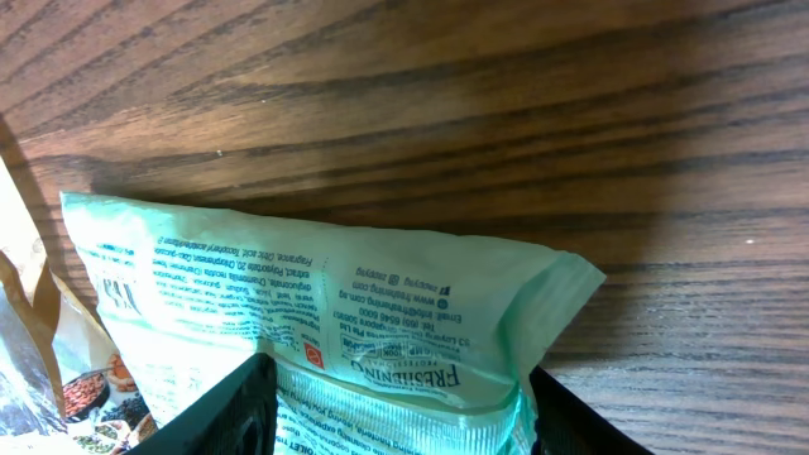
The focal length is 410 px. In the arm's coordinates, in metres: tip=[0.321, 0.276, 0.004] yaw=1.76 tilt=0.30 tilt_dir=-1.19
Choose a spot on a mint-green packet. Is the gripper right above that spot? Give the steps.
Mint-green packet: at (316, 303)
Where the gripper would land: (400, 375)
Gap right in the image ≈ -0.015 m
Gap up in the image ≈ 0.023 m
Image right, in the arm's axes = (cos(yaw), sin(yaw)) = (cos(1.76), sin(1.76)) = (-0.188, 0.982)
Image up, in the arm's axes = (-sin(yaw), cos(yaw)) = (-0.982, -0.188)
Move = gap right · image right + gap up · image up = -0.015 · (-0.188, 0.982) + 0.023 · (-0.982, -0.188) = (-0.020, -0.019) m
Goal = tip + move = (0.321, 0.276) + (-0.020, -0.019) = (0.301, 0.257) m
Distance to move = √((-0.020)² + (-0.019)²) = 0.028 m
Lined up (within 0.02 m)? 0.028 ≥ 0.02, so no
